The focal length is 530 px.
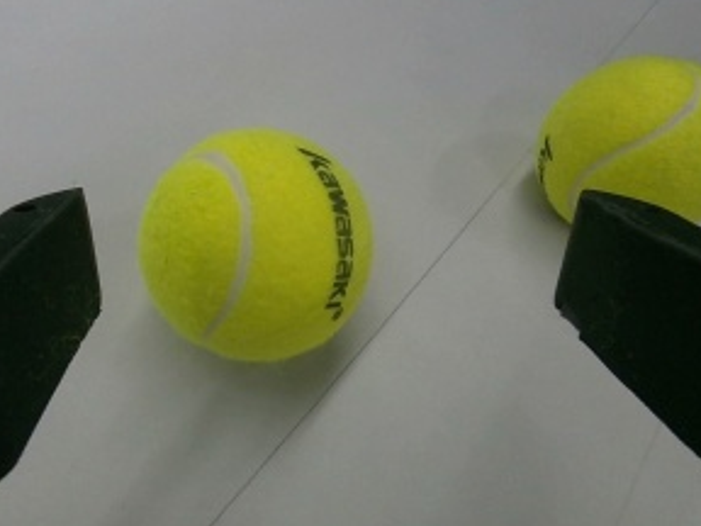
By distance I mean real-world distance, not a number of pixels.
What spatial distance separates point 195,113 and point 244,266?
0.393 feet

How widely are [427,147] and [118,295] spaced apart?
0.143m

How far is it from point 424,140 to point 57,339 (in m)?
0.189

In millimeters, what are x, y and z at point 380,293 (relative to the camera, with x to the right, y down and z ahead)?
(10, 11, 192)

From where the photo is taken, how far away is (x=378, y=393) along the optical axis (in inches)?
6.81

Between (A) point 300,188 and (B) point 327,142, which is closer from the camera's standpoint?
(A) point 300,188

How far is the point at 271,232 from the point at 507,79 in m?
0.196

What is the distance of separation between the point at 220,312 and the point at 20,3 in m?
0.209

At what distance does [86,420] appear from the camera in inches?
5.83

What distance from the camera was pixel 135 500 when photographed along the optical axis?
141 mm

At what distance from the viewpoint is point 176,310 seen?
13.3cm

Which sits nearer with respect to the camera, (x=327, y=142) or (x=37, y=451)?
(x=37, y=451)

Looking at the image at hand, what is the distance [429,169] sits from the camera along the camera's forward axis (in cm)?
22.9

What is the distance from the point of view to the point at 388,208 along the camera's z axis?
0.699 ft

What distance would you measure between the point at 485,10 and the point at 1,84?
0.248 meters

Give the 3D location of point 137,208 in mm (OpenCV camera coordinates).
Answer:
(-79, -20, 188)

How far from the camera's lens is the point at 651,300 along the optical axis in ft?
0.267

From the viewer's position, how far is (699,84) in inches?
7.21

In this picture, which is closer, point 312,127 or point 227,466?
point 227,466

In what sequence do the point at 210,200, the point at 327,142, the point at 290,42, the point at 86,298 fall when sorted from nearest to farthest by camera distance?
the point at 86,298, the point at 210,200, the point at 327,142, the point at 290,42

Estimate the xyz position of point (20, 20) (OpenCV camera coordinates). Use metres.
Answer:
(-0.151, -0.111, 0.225)

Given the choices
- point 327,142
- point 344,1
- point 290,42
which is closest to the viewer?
point 327,142

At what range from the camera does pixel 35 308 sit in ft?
0.236
